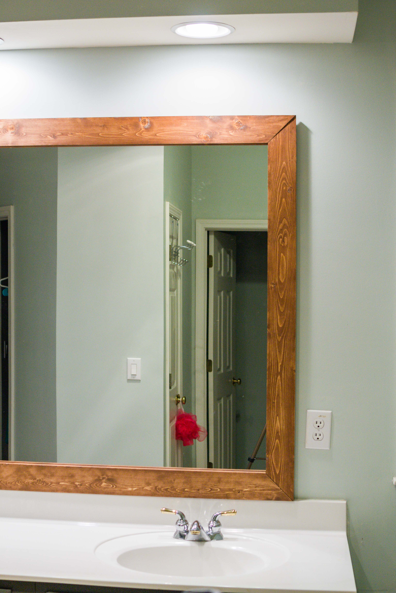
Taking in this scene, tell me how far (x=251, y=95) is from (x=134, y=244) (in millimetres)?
561

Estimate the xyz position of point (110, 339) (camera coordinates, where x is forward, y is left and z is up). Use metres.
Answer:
(1.62, 0.26, -0.13)

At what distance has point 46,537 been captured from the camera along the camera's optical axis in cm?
152

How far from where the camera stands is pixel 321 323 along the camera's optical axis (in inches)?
62.6

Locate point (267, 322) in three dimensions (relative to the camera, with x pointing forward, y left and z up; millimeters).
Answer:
(1587, -206, -76)

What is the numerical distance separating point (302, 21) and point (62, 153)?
0.78 m

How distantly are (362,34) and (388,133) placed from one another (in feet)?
0.97

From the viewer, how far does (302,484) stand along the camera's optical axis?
1.60 metres

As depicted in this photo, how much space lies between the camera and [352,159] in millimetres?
1570

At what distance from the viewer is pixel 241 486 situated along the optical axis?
5.18 ft

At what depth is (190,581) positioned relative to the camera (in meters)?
1.28

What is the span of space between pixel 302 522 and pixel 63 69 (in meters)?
1.54

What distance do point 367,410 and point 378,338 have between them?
22cm

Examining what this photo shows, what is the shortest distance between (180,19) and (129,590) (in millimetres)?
1449

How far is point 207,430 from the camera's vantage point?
1.60m

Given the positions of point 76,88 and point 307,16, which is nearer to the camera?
point 307,16

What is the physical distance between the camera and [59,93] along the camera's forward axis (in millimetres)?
1670

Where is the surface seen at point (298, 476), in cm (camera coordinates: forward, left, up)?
(160, -30, -53)

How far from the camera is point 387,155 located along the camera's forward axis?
1561 mm
